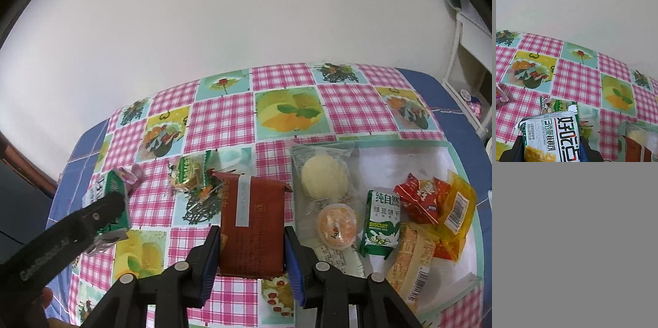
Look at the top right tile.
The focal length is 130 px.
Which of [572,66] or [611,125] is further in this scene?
[572,66]

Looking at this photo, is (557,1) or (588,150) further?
(557,1)

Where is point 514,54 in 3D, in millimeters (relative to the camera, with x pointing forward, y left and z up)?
(330, 167, 78)

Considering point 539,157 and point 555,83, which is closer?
point 539,157

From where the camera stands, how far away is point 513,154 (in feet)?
0.232

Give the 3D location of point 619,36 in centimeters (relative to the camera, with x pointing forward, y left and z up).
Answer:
(41.0, -14.6, 15.0)

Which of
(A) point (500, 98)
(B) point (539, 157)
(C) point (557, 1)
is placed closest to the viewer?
(B) point (539, 157)

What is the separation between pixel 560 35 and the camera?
0.412 m

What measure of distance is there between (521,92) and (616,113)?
23.4 cm

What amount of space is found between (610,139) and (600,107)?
79 mm

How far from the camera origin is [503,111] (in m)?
0.228

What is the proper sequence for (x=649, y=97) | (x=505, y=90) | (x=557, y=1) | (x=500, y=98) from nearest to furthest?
1. (x=500, y=98)
2. (x=505, y=90)
3. (x=557, y=1)
4. (x=649, y=97)

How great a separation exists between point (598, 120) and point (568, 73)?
14.3 centimetres

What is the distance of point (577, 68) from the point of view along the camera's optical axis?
1.209 ft

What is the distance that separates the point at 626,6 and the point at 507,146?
0.470 metres

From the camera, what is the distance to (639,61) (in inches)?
18.42

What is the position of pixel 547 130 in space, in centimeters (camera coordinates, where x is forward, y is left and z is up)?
(10.2, 2.4, -4.1)

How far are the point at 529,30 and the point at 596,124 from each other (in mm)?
348

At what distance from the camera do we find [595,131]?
270 millimetres

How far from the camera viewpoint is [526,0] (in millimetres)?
331

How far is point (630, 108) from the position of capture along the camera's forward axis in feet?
1.139

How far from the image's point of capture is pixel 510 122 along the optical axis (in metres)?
0.220

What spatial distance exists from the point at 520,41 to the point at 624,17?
0.328 m
